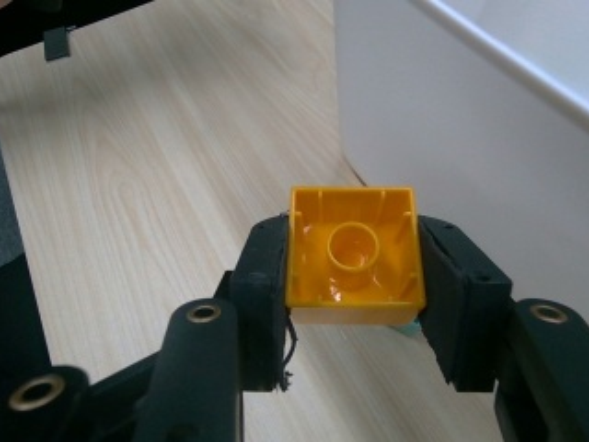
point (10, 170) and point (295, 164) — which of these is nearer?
point (295, 164)

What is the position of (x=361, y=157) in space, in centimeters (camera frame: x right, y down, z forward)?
(4.0, -3.8, 23.5)

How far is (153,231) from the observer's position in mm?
264

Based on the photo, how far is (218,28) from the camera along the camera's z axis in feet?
1.22

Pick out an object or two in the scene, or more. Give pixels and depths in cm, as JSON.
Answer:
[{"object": "orange-yellow brick", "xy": [354, 255], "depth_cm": 10.5}, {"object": "white bin", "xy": [516, 185], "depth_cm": 12.8}]

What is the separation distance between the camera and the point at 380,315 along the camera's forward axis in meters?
0.09

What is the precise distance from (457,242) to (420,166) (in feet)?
0.33

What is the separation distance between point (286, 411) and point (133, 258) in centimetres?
13.2

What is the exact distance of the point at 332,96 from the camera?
31.1 cm

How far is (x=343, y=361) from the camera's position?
210 millimetres

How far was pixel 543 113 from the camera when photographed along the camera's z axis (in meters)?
0.10

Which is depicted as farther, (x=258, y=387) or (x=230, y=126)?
(x=230, y=126)

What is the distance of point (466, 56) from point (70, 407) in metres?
0.13

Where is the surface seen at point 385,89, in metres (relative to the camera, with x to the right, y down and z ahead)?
(0.039, -0.056, 0.169)

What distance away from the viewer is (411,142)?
174mm

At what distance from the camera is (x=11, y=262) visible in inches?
14.32

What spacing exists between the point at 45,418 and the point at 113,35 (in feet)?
1.33

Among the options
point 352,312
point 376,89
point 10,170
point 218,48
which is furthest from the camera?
point 218,48
